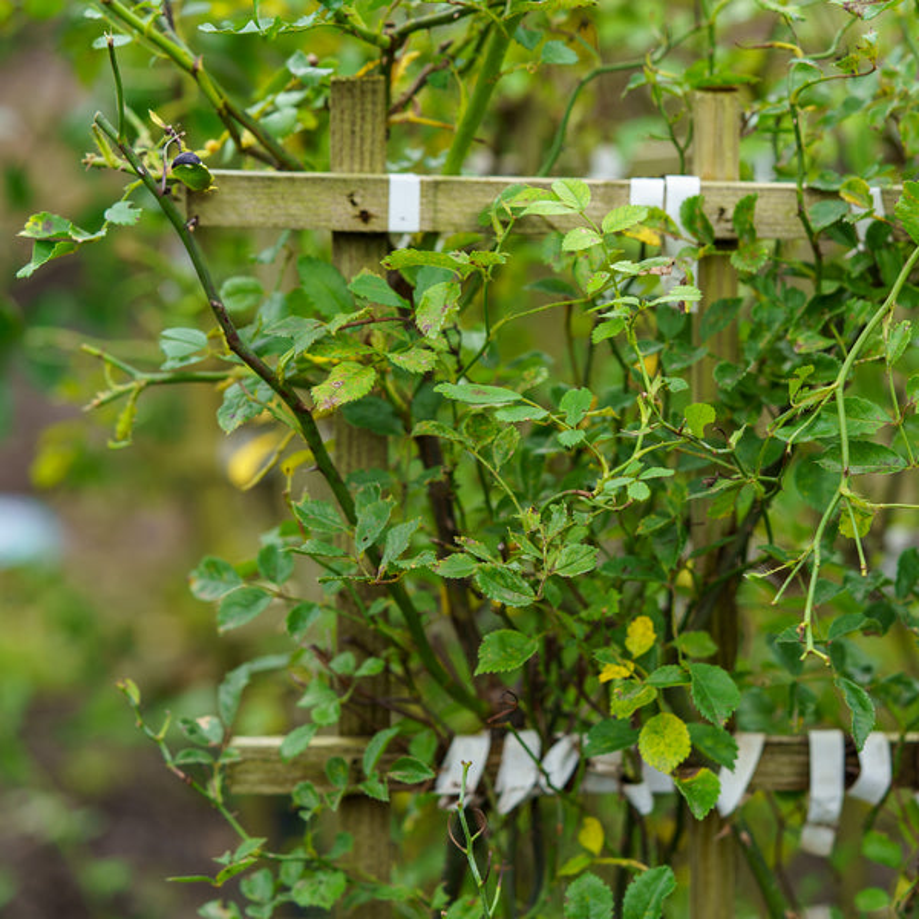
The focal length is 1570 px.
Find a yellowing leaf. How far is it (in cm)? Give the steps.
Pixel: (665, 742)
Edges: (660, 771), (668, 712)
Span in the image = √((668 − 660)² + (771 − 712)²) = 60 px
True span ≈ 3.7 cm
Distance = focal length × true span / span in the image = 1570 × 3.7 / 60 = 96.8 cm
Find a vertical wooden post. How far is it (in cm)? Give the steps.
Pixel: (360, 451)
Edges: (360, 83), (366, 916)
Span in the image = √((366 − 360)² + (916 − 83)²) = 833 px
True span ≈ 57.8 cm
Distance = focal length × true span / span in the image = 1570 × 57.8 / 833 = 108.9 cm
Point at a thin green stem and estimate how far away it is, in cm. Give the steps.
Pixel: (481, 94)
Edges: (449, 175), (515, 14)
Span in the image = √((515 − 449)² + (175 − 14)²) = 174 px
True span ≈ 11.9 cm
Distance = focal length × true span / span in the image = 1570 × 11.9 / 174 = 107.4 cm
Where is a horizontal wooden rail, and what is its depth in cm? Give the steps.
Pixel: (463, 201)
Edges: (187, 201), (892, 207)
Span in the image = √((892 − 187)² + (207 − 201)²) = 705 px
True span ≈ 48.1 cm
Distance = focal length × true span / span in the image = 1570 × 48.1 / 705 = 107.1 cm
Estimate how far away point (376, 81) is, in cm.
108.1
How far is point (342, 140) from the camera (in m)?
1.09
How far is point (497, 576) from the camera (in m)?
0.93
